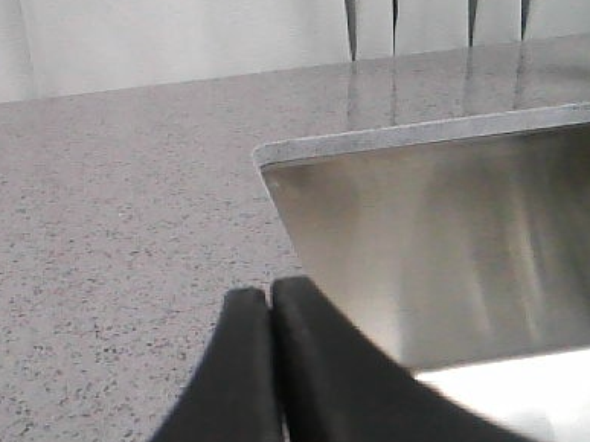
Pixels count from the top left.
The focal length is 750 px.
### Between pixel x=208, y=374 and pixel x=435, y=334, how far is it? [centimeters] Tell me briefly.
About 51.2 cm.

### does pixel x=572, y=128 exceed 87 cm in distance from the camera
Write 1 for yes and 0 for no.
0

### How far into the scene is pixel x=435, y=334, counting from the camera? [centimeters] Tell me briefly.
The camera is 58.2 cm from pixel x=435, y=334.

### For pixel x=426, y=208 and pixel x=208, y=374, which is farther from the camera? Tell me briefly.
Pixel x=426, y=208 is deeper.

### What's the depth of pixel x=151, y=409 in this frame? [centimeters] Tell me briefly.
Roughly 26.7 cm from the viewpoint.

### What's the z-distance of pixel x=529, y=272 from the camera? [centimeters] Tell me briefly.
57.8 cm, roughly.

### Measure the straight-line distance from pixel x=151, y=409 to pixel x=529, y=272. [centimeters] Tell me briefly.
I'd say 38.2 cm.

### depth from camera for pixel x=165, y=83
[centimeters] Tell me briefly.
I'd estimate 62.9 cm.

